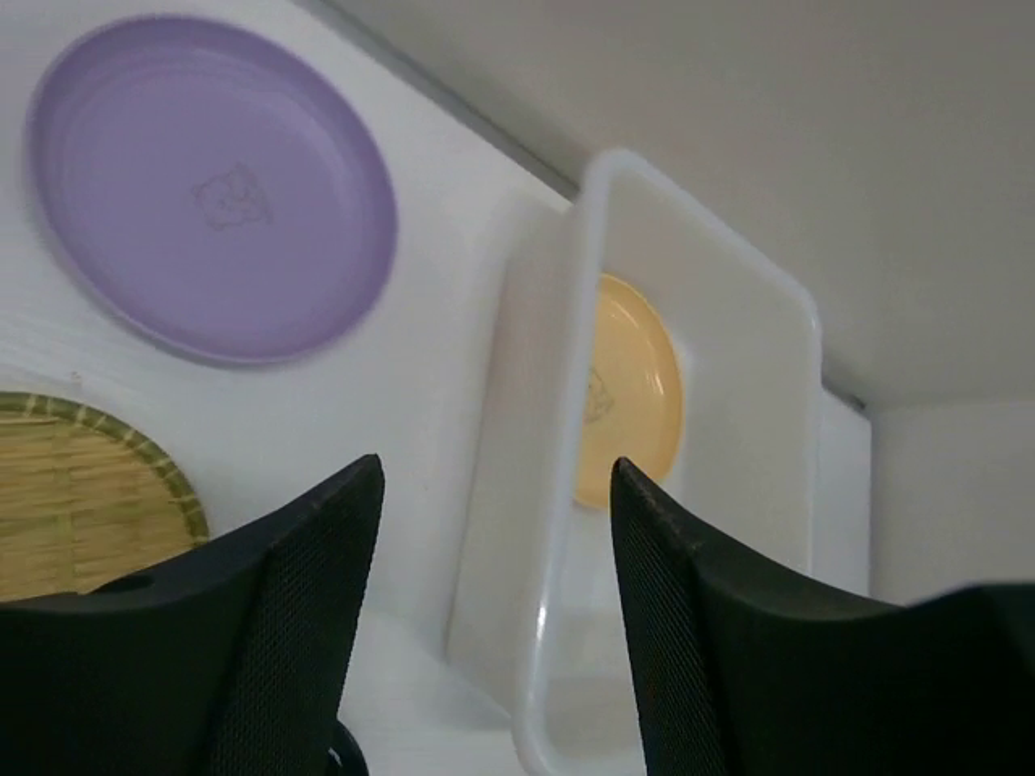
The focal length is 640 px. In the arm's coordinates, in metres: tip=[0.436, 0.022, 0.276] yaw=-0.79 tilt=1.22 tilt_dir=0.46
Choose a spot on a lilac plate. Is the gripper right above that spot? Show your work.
Lilac plate: at (211, 186)
Spot straight below the gripper: (202, 497)
Error right in the image ≈ -0.012 m
Error up in the image ≈ 0.181 m
Image right, in the arm's axes = (cos(yaw), sin(yaw)) = (cos(-0.79), sin(-0.79)) = (0.704, -0.710)
Image up, in the arm's axes = (-sin(yaw), cos(yaw)) = (0.710, 0.704)
Move = error right × image right + error up × image up = -0.012 × (0.704, -0.710) + 0.181 × (0.710, 0.704) = (0.120, 0.136) m
Target = tip + move = (0.436, 0.022) + (0.120, 0.136) = (0.556, 0.158) m
Length of the move = √(0.120² + 0.136²) = 0.181 m
Lined up (within 0.02 m)? 0.181 ≥ 0.02, so no
